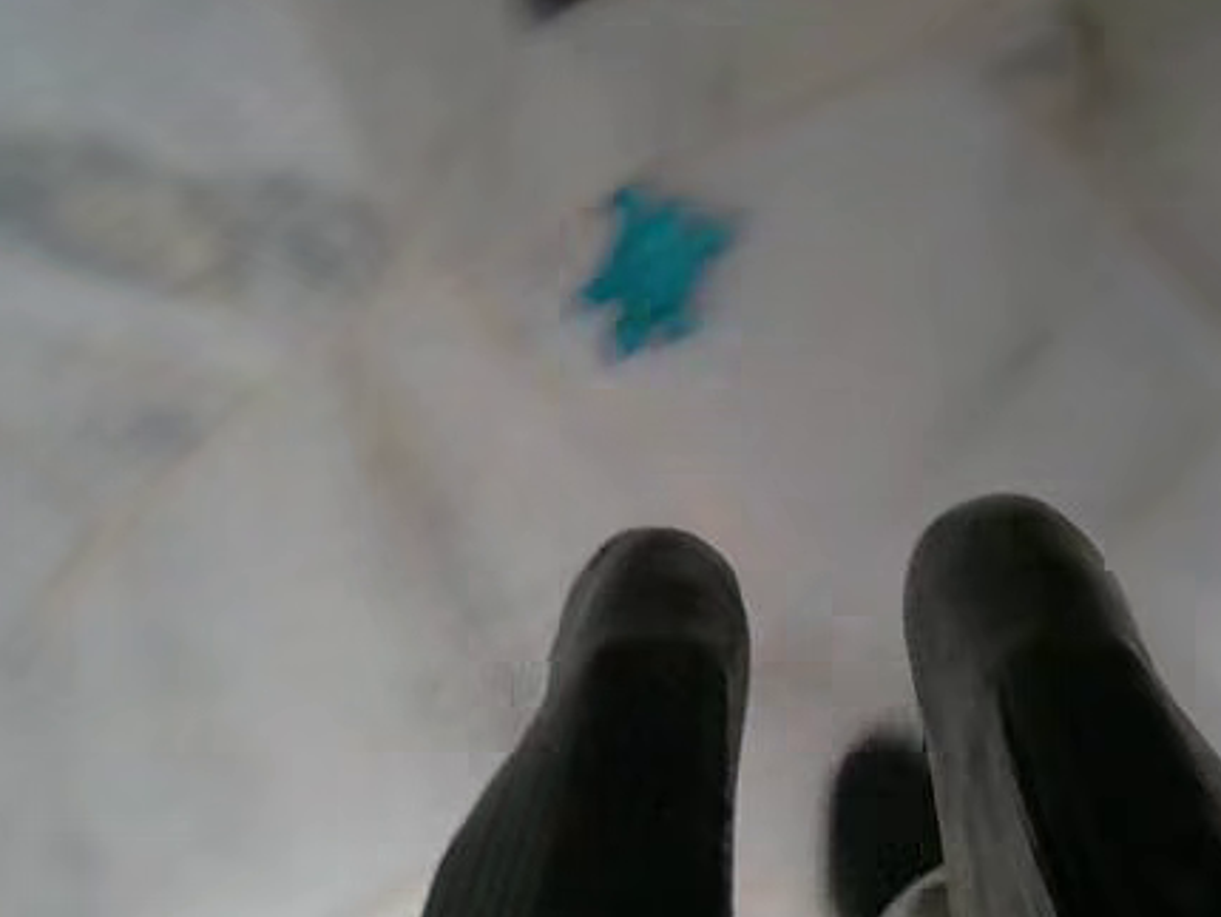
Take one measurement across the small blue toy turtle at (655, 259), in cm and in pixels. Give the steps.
Real size: about 9.3 cm
Endpoints: (616, 355), (680, 200)
Size in pixels = sqrt((680 - 616)^2 + (355 - 200)^2) = 168 px
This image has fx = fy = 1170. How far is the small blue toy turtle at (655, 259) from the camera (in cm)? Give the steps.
Depth = focal length * real size / size in pixels = 1170 * 9.3 / 168 = 64.8 cm
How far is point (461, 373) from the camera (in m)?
0.650
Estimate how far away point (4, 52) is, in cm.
76.3
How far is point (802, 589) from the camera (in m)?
0.642
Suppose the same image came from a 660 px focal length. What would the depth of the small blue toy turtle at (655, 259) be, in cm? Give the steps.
Depth = focal length * real size / size in pixels = 660 * 9.3 / 168 = 36.5 cm
